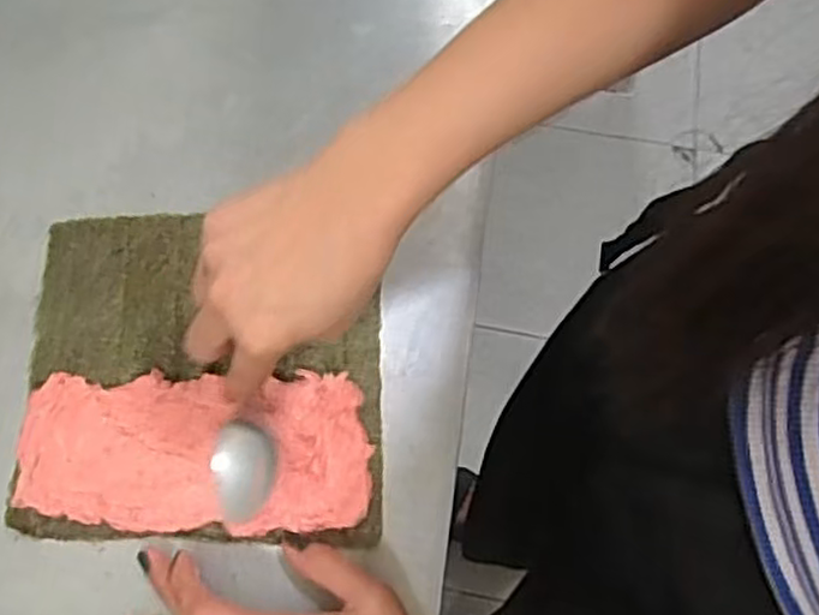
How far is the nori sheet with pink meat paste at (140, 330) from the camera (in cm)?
45.1
